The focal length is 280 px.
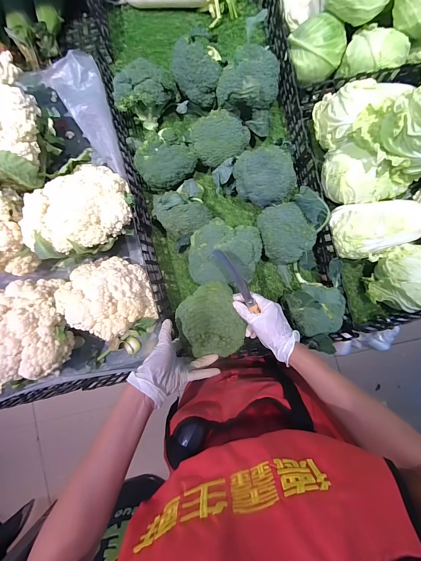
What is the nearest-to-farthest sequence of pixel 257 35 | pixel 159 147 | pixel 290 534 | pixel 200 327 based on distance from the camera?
pixel 290 534 → pixel 200 327 → pixel 159 147 → pixel 257 35

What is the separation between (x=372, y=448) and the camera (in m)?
0.359

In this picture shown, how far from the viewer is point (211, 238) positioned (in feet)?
1.745

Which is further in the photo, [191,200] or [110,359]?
[110,359]

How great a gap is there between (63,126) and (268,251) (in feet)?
1.826

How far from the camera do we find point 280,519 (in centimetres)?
22.3

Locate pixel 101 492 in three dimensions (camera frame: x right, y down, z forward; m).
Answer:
(-0.138, 0.268, 0.355)

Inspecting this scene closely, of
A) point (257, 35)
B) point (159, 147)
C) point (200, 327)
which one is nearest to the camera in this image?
point (200, 327)

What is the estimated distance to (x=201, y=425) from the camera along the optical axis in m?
0.413

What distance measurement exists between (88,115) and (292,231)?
19.78 inches

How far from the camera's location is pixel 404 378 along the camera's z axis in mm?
1364

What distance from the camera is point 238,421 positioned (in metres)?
0.413

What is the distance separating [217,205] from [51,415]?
1590 millimetres

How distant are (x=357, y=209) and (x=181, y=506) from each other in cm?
54.3

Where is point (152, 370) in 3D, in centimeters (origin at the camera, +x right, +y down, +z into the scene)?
(-9.0, 13.8, 43.3)

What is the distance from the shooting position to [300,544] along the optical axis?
20.3 cm

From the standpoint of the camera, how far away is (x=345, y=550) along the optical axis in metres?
0.190

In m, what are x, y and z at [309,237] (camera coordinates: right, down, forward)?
(0.193, -0.083, 0.548)

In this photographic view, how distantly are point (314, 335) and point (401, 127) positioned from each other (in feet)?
1.259

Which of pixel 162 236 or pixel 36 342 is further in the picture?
pixel 162 236

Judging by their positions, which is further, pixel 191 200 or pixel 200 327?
pixel 191 200

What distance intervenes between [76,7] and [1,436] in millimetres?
2004

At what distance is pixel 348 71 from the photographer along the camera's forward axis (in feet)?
1.882
